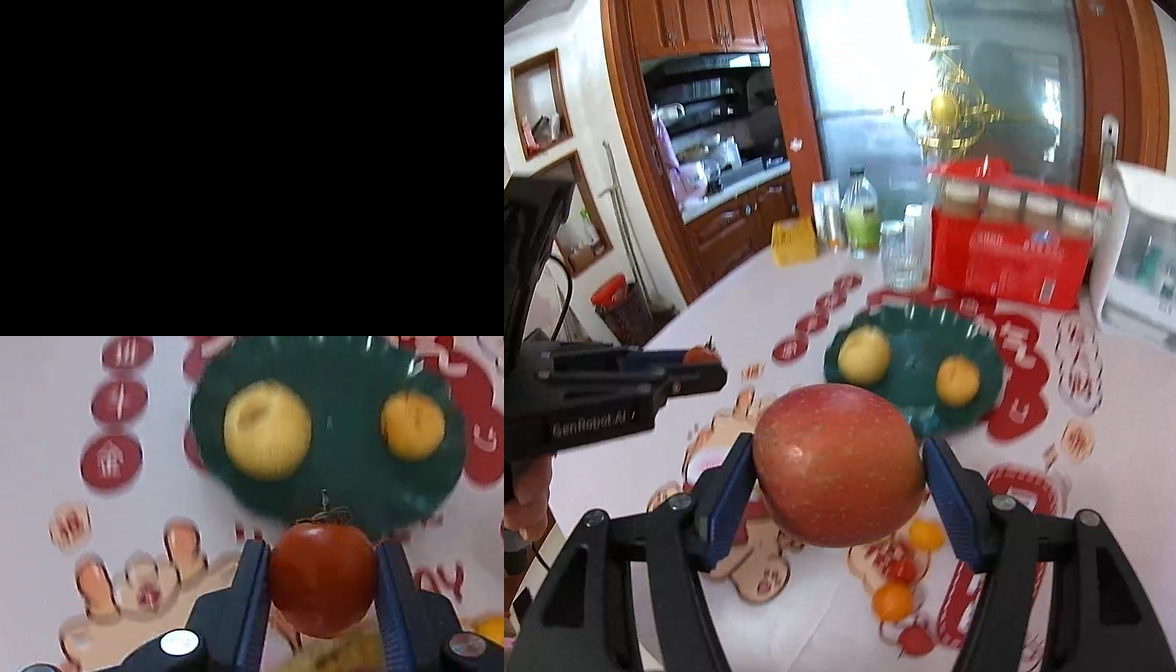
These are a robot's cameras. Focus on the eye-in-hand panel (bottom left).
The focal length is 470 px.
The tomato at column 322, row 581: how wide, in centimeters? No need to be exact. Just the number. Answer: 3
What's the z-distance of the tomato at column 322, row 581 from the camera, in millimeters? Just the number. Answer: 111
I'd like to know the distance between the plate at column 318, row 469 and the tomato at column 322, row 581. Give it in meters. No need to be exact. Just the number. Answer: 0.28
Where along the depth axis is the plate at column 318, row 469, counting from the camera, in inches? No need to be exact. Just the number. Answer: 15
